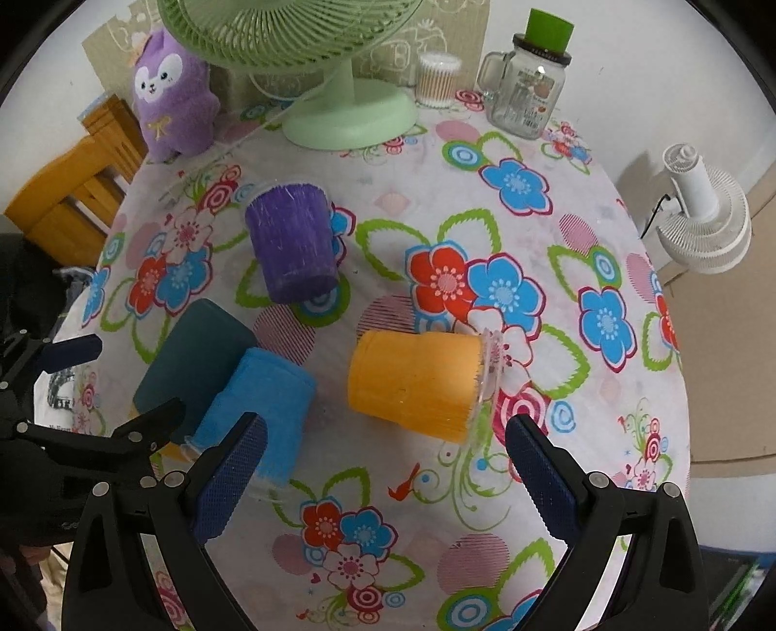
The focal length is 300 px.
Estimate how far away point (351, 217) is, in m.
0.263
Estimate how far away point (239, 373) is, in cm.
17.0
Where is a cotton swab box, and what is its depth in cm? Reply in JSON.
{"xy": [437, 80], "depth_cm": 28.7}
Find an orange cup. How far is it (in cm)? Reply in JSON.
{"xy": [417, 384], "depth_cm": 15.7}
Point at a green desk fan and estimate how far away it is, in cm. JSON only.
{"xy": [349, 117], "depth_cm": 28.8}
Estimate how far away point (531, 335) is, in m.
0.228
